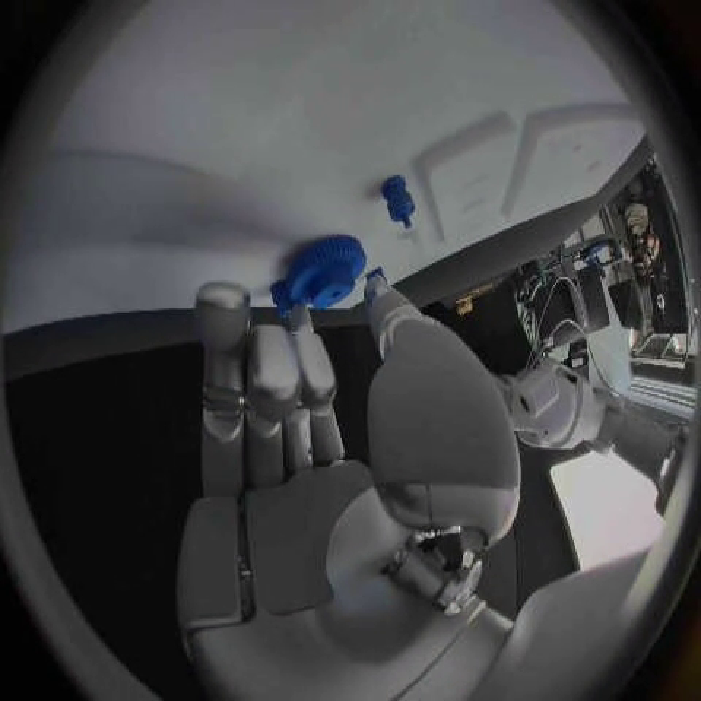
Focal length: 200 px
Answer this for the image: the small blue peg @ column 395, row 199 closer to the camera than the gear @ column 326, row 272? Yes.
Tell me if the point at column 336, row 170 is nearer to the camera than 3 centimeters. No.
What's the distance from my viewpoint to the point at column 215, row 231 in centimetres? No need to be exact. Roughly 7 centimeters.
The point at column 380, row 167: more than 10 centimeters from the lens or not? No.
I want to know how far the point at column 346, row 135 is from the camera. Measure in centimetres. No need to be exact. Roughly 6 centimeters.
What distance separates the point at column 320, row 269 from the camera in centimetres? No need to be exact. Roughly 12 centimeters.
